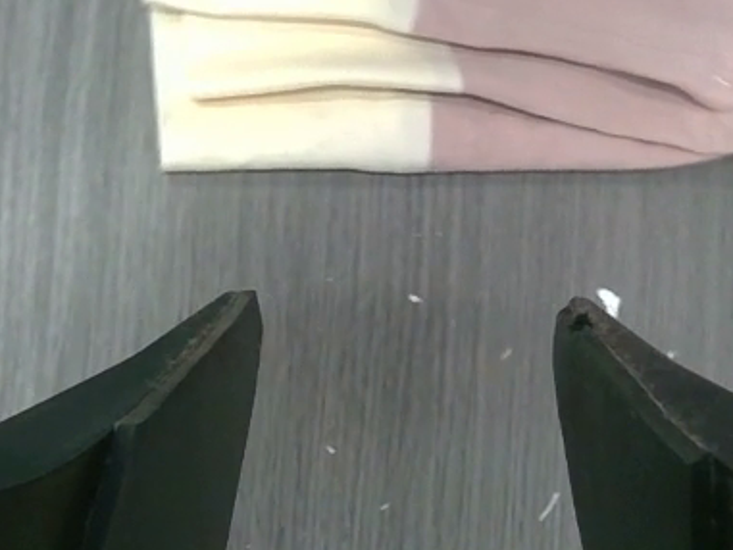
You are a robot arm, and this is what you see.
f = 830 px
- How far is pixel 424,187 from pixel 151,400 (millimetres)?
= 160
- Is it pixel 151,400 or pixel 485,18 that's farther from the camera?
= pixel 485,18
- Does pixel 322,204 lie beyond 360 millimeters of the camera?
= no
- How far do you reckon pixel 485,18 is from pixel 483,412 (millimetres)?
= 117
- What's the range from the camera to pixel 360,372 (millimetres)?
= 245
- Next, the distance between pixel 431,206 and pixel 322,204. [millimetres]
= 33
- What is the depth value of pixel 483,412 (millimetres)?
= 252
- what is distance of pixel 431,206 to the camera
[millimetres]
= 247
